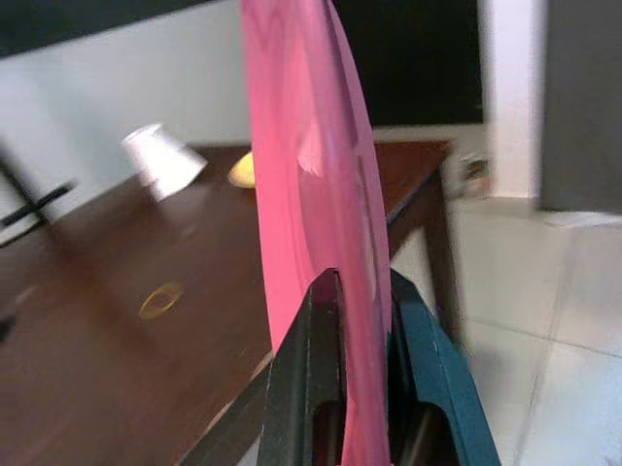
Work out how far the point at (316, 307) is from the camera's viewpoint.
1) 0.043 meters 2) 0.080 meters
2
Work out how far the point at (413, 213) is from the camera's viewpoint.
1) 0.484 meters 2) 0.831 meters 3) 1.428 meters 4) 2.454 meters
1
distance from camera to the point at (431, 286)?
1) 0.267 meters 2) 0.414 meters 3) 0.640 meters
3
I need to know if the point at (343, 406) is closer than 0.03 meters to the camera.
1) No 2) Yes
1
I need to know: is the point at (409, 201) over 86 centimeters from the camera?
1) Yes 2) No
2
